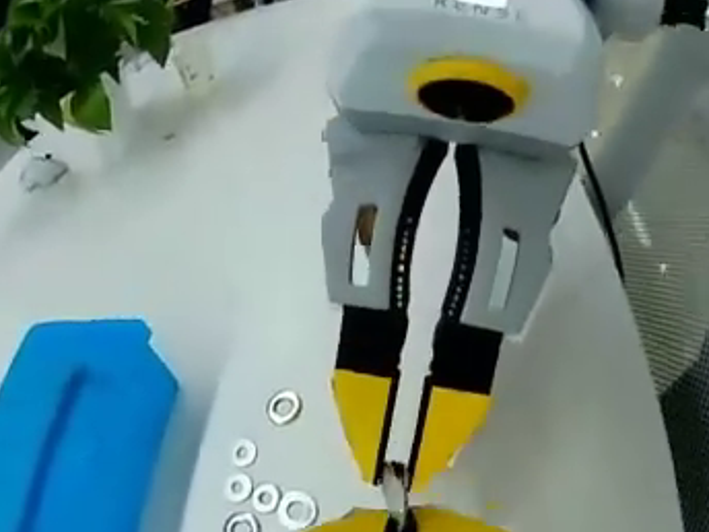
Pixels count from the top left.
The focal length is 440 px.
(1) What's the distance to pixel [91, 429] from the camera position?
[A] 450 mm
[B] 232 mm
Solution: B
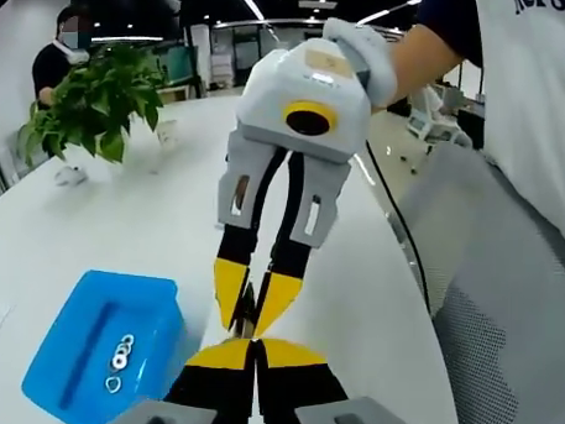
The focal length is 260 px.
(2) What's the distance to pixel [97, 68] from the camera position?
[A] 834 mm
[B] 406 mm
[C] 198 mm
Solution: B
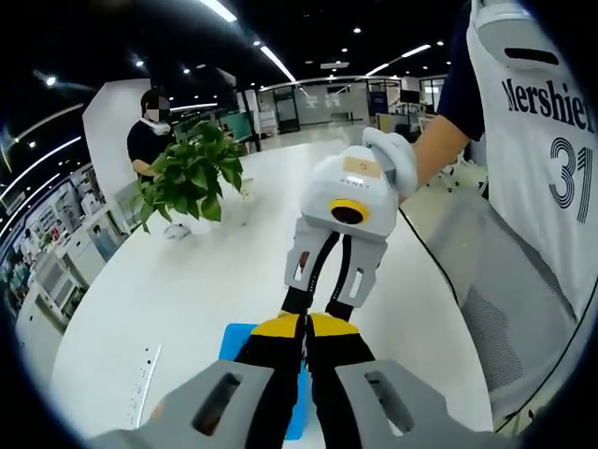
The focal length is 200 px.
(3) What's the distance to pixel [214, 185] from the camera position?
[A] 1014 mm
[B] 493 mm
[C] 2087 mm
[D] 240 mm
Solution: B
